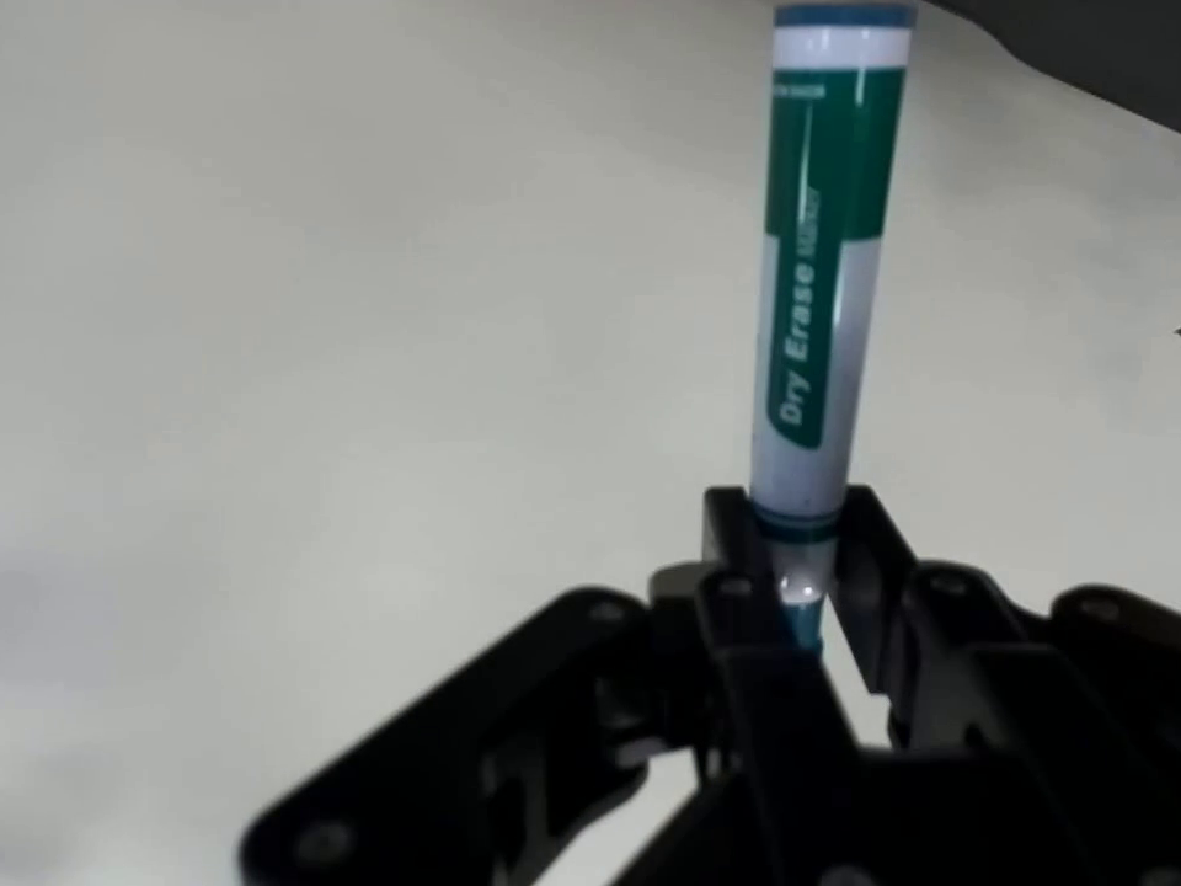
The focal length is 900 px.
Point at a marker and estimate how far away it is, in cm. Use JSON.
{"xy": [821, 283], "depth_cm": 13.1}
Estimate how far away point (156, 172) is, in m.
0.42
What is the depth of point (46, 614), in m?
0.41
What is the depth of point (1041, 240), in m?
0.56
